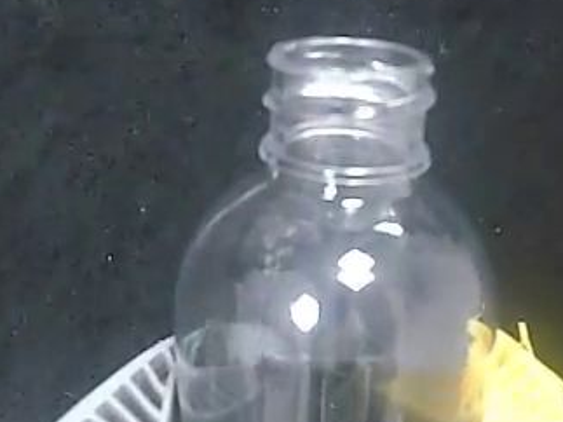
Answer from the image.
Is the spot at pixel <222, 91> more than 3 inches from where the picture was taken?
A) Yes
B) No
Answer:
A
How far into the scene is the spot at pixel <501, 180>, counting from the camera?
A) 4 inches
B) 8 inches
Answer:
B
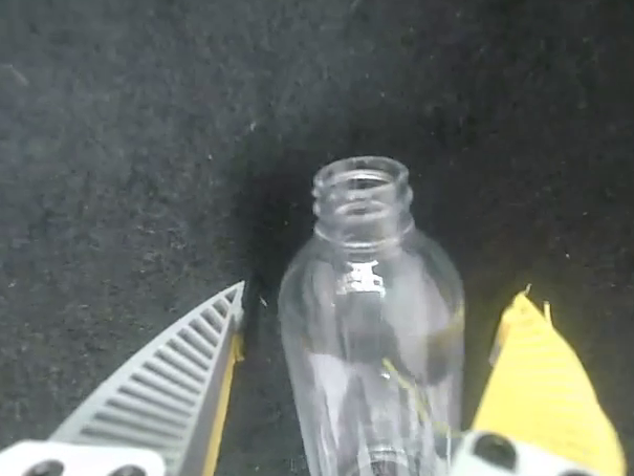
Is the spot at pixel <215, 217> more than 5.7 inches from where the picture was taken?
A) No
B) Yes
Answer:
A
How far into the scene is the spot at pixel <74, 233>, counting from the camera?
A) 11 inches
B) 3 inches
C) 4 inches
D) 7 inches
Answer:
C
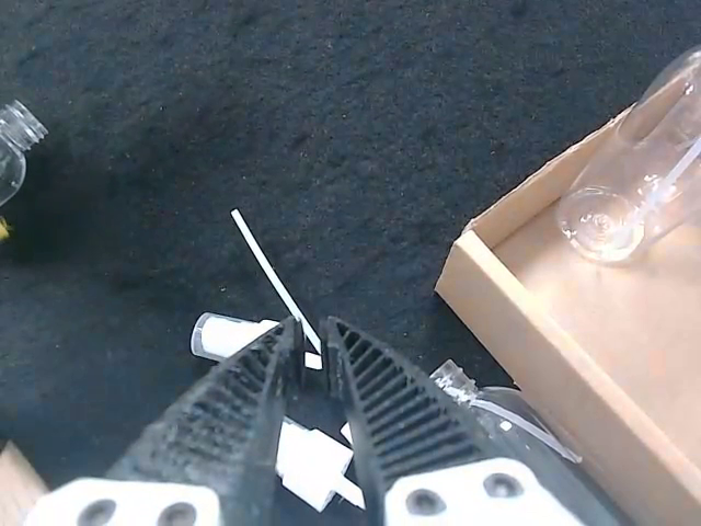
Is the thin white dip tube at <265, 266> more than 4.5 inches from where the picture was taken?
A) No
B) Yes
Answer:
B
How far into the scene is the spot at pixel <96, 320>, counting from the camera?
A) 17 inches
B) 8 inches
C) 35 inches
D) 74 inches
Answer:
B
